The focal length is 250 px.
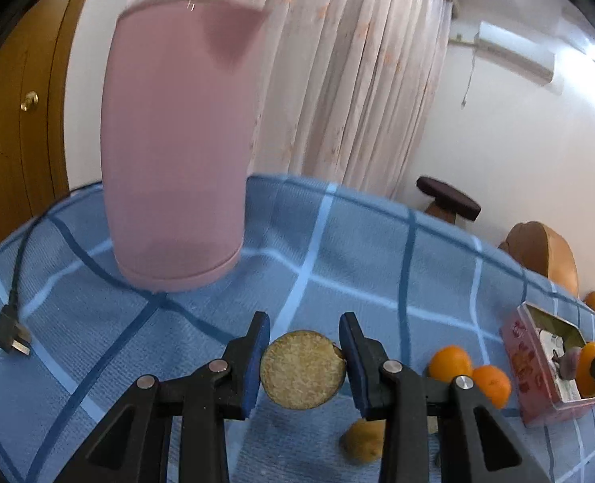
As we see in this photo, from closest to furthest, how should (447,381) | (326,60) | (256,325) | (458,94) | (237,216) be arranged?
(256,325), (447,381), (237,216), (326,60), (458,94)

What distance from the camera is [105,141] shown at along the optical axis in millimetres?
123

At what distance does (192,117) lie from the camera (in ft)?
0.421

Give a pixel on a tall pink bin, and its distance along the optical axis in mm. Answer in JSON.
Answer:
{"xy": [175, 147], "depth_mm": 134}

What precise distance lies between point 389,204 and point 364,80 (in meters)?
1.202

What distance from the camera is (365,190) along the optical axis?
1.870 metres

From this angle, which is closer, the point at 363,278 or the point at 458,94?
the point at 363,278

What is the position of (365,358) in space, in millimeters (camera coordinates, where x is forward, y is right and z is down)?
(80, 25, 42)

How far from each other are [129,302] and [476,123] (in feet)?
8.733

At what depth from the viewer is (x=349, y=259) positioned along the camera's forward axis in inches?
9.94

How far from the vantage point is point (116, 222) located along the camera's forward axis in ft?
0.506

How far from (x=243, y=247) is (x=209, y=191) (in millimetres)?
99

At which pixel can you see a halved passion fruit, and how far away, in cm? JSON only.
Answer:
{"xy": [302, 376], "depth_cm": 8.5}

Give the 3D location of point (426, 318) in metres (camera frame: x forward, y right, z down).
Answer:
(0.216, 0.130, 0.076)

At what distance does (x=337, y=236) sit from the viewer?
260 millimetres

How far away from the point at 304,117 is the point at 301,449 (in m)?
1.179

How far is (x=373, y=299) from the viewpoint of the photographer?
227 mm

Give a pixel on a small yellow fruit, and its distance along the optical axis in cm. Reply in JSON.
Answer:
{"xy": [362, 438], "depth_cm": 9.9}

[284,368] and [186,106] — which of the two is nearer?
[284,368]

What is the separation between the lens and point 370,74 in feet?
3.632
